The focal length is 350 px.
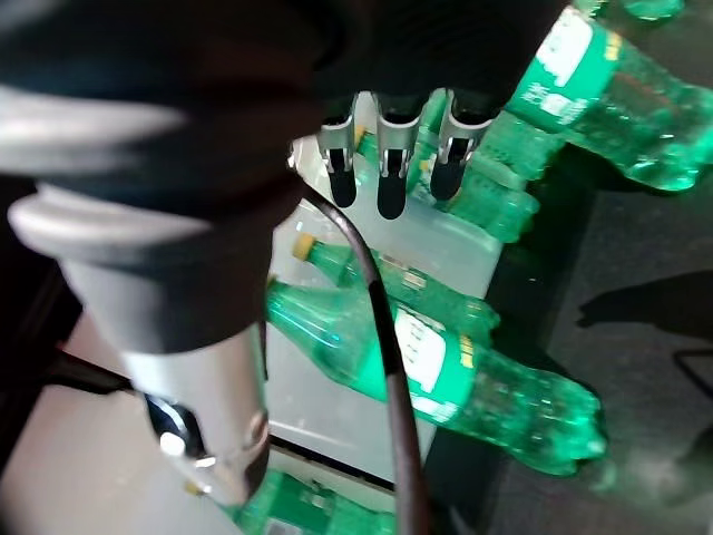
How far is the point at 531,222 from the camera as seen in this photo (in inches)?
14.55

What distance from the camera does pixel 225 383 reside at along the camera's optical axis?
0.069 m

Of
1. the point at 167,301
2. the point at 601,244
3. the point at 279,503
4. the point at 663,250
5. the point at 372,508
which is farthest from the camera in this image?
the point at 372,508

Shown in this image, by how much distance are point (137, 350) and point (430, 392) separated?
0.539ft

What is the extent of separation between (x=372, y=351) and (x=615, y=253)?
195 millimetres

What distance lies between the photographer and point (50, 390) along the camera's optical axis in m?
0.337

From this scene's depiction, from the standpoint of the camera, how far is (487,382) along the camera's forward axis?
0.666 ft

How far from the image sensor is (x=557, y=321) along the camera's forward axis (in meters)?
0.276

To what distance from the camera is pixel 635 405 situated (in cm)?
19.3

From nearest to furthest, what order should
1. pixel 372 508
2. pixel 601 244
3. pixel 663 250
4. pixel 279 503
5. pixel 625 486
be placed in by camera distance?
1. pixel 625 486
2. pixel 663 250
3. pixel 601 244
4. pixel 279 503
5. pixel 372 508

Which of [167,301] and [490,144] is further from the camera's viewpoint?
[490,144]

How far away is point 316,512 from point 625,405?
0.859ft

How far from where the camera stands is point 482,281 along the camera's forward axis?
40.2cm

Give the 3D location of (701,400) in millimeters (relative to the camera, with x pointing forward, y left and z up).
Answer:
(164, -171, -55)

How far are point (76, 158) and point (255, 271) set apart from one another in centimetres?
2.9

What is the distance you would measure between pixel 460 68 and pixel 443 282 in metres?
0.352

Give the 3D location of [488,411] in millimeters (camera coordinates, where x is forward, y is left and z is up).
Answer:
(203, -86, -73)

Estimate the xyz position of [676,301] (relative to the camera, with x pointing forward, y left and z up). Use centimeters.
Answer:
(19.5, -18.8, -0.9)

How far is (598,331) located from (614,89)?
0.482 ft

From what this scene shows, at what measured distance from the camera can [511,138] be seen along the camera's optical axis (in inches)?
14.94

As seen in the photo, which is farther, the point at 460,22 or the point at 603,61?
the point at 603,61

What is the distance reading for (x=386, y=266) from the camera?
353 millimetres

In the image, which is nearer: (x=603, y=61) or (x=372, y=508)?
(x=603, y=61)
